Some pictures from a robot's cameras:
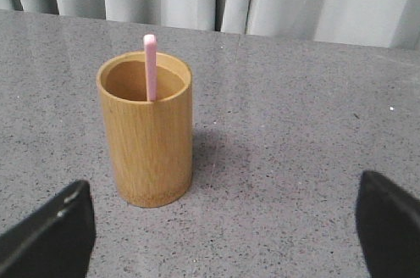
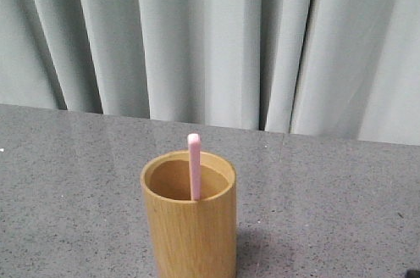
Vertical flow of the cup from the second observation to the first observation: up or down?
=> up
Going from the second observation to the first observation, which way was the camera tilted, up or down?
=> down
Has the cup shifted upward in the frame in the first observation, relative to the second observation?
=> yes
